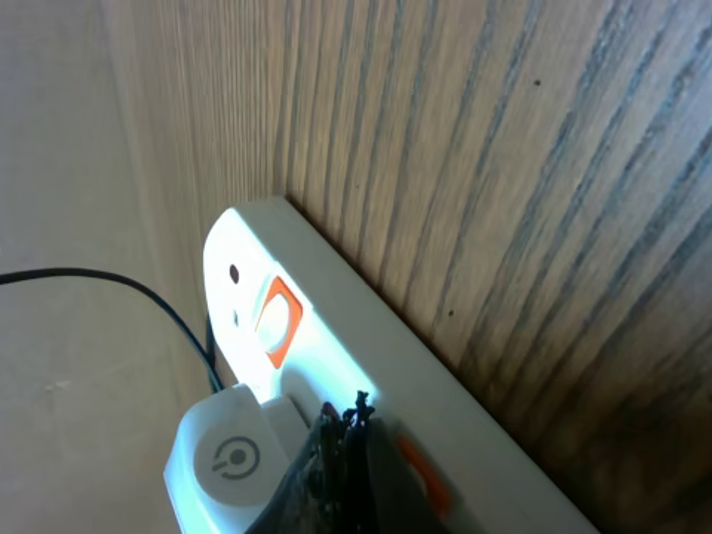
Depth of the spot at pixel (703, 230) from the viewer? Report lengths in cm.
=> 6.0
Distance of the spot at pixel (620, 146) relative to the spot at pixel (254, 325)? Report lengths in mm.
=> 106
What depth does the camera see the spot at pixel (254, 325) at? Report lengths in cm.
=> 14.1
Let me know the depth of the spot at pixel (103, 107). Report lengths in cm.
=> 35.7
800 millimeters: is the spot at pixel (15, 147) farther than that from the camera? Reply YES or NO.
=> NO
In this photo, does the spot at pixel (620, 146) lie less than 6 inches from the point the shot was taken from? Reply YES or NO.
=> YES
